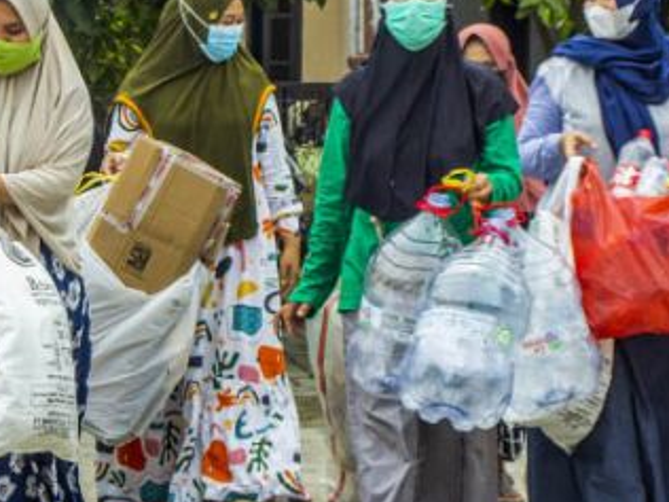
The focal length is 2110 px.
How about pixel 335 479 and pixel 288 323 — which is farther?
pixel 335 479

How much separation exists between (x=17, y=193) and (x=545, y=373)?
1.52 m

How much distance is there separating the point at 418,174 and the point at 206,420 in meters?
1.28

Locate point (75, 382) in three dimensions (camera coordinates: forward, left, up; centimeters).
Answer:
(560, 69, -35)

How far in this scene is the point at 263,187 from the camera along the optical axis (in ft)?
22.7

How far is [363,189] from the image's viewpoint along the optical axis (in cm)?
595

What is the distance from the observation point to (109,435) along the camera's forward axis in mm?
6592

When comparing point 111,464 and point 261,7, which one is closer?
point 111,464

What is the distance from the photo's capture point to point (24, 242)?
5854mm

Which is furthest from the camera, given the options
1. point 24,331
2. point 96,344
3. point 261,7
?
point 261,7

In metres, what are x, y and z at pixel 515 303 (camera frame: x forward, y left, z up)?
(5.69, -0.48, -0.14)

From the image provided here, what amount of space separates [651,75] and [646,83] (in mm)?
34

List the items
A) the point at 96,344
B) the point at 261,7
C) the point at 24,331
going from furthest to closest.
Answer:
1. the point at 261,7
2. the point at 96,344
3. the point at 24,331

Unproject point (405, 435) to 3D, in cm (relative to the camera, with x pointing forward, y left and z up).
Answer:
(575, -19, -50)

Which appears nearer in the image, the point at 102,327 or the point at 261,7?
the point at 102,327

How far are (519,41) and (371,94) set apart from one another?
1400 centimetres

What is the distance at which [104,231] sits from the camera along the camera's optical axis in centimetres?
654

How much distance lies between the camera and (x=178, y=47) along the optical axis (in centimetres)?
674

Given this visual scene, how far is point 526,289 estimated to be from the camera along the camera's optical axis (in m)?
5.77

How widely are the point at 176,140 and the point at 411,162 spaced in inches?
42.8

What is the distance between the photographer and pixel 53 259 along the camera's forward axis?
5.92m

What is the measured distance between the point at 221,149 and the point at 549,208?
1205 millimetres

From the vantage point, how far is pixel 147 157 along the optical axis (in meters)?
6.40
